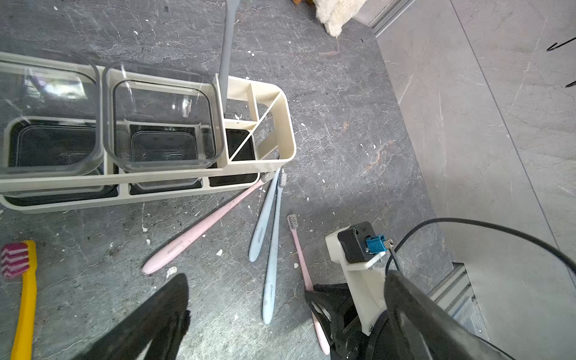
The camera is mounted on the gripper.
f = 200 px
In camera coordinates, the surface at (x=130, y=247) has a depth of 206 millimeters.
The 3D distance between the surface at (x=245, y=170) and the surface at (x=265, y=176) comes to 102 millimeters.
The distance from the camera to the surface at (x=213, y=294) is 233 millimeters.
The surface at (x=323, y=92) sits 435 millimeters from the camera.
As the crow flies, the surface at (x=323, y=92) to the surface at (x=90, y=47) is 368 millimeters.
